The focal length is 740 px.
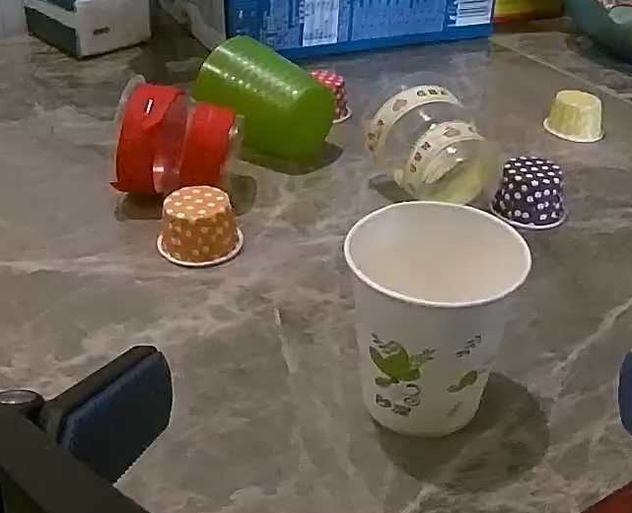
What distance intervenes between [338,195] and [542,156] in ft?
0.533

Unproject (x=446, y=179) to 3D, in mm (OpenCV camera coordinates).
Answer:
(76, -45, 424)

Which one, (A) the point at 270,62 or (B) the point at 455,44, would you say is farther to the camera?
(B) the point at 455,44

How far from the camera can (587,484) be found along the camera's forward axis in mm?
270

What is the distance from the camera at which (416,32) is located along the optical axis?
71.0cm

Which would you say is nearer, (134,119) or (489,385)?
(489,385)

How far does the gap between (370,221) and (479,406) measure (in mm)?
95

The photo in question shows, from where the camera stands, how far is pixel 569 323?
1.163ft

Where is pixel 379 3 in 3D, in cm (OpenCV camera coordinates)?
(5.8, -24.1, 67.2)

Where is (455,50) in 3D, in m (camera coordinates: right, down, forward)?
(0.139, -0.207, 0.712)

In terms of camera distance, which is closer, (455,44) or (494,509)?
(494,509)

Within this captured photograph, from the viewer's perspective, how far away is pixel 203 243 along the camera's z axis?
390 millimetres

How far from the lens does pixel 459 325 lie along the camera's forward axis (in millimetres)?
251

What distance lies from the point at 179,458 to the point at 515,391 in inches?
5.78

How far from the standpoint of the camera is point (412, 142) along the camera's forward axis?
0.425 meters

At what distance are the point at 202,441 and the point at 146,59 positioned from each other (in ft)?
1.527

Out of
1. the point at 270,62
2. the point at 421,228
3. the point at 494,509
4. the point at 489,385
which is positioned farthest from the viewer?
the point at 270,62

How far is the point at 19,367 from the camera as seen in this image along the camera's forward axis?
323mm

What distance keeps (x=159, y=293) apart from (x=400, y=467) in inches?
6.23

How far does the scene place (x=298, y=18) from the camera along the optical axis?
645 millimetres

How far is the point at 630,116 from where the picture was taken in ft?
1.902

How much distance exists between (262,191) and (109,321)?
147 millimetres

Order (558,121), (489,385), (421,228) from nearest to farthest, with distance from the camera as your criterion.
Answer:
(421,228)
(489,385)
(558,121)
